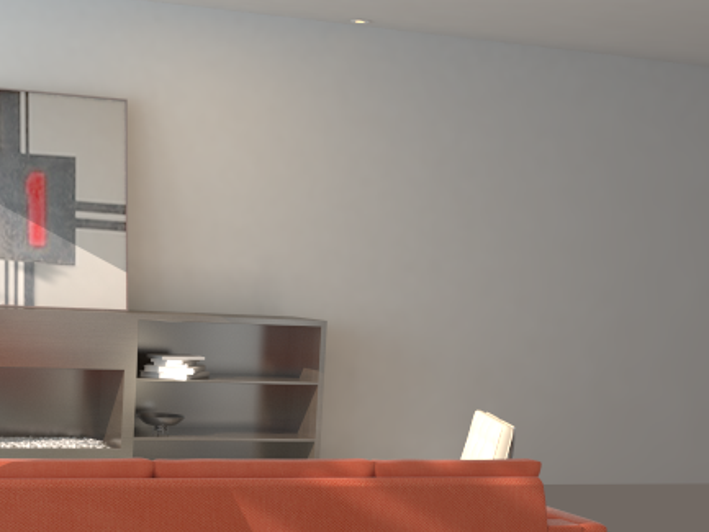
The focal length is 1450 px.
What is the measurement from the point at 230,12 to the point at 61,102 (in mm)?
1336

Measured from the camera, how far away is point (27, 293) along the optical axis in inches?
343

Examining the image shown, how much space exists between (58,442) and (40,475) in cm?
427

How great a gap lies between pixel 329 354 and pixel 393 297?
62cm

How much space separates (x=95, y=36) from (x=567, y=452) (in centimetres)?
455

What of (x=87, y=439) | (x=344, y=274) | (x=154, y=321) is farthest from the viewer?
(x=344, y=274)

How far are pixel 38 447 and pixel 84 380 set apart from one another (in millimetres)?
482

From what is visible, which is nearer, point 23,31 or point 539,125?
point 23,31

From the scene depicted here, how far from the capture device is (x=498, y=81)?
1047 centimetres

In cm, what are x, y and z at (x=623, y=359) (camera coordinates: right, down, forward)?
(199, 70, 1097)

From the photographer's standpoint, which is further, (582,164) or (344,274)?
(582,164)

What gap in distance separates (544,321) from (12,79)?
4.19 m

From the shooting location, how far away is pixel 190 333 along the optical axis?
9.37 m

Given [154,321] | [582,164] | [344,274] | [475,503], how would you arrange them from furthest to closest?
[582,164] > [344,274] > [154,321] > [475,503]

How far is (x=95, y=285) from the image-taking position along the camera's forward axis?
890cm

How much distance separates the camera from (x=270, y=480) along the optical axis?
4567 millimetres

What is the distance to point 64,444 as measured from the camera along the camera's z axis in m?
8.50

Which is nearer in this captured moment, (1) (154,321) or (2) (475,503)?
(2) (475,503)

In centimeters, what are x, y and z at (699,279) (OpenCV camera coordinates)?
(260, 11, 1125)

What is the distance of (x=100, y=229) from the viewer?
8.98 metres

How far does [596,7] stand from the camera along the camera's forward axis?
904cm

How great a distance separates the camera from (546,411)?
1070 centimetres

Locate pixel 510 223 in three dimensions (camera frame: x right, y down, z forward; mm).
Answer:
(1103, -297, 10540)
